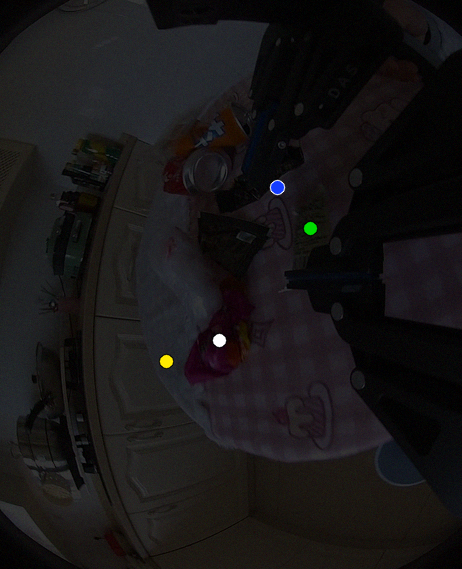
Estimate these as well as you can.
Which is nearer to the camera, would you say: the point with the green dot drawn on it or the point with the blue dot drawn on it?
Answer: the point with the green dot drawn on it
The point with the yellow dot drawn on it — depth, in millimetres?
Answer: about 285 mm
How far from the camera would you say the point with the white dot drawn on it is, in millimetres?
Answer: about 165 mm
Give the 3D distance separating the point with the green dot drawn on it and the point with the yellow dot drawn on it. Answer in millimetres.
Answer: about 255 mm
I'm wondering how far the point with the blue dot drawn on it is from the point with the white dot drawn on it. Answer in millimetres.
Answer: about 146 mm
